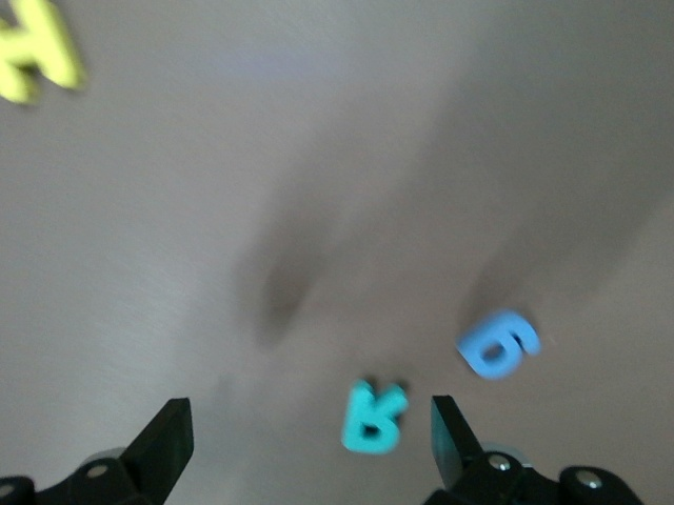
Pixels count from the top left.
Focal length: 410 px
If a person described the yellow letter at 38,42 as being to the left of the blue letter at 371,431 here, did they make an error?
no
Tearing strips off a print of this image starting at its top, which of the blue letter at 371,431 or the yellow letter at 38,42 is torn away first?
the yellow letter
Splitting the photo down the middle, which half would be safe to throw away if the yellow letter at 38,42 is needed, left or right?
right
